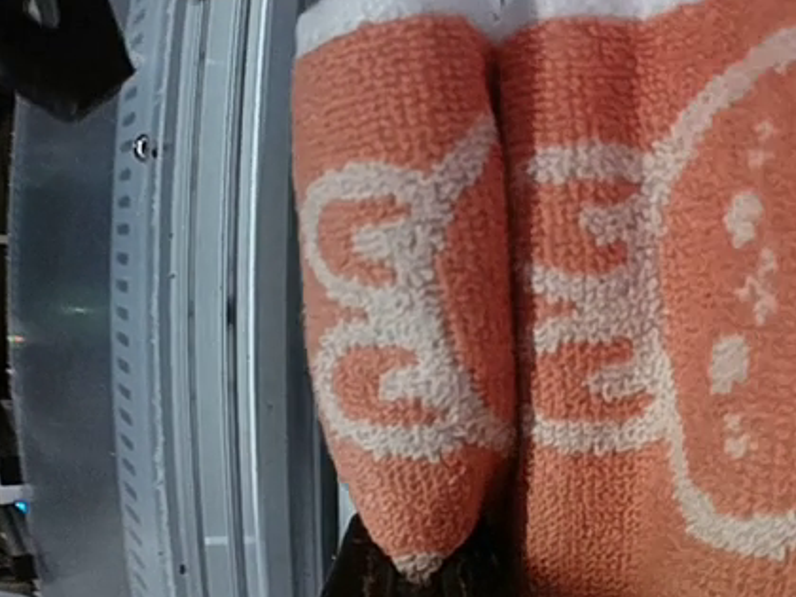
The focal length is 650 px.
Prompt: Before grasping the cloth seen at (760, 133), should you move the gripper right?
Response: yes

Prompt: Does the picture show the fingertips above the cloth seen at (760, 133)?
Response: no

